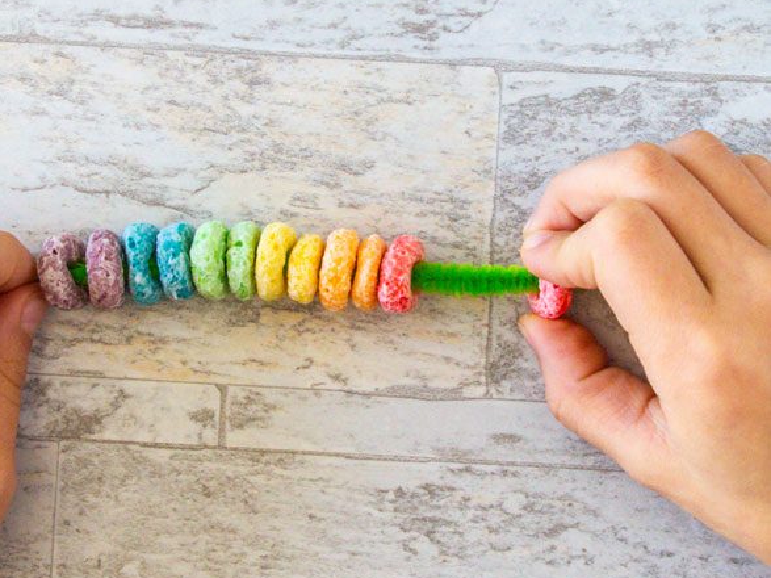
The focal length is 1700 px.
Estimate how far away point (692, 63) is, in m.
0.33
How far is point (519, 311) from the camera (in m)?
0.33
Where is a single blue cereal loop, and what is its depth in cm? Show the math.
Position in the image: (142, 263)
Edge pixels: (137, 223), (146, 305)
Span in the image = sqrt((146 - 137)^2 + (305 - 223)^2) = 82 px
Real span: about 1.5 cm
Distance = focal length * real span / span in the image = 1700 * 1.5 / 82 = 31.1 cm
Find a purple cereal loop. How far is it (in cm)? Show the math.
Position in the image: (61, 272)
Edge pixels: (59, 234), (63, 308)
Span in the image = sqrt((63 - 59)^2 + (308 - 234)^2) = 74 px
Real span: about 1.4 cm
Distance = focal length * real span / span in the image = 1700 * 1.4 / 74 = 32.2 cm
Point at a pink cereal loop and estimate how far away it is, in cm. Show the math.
Position in the image: (399, 275)
Edge pixels: (392, 311), (407, 235)
Span in the image = sqrt((407 - 392)^2 + (311 - 235)^2) = 77 px
Real span: about 1.4 cm
Distance = focal length * real span / span in the image = 1700 * 1.4 / 77 = 30.9 cm
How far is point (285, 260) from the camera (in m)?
0.32
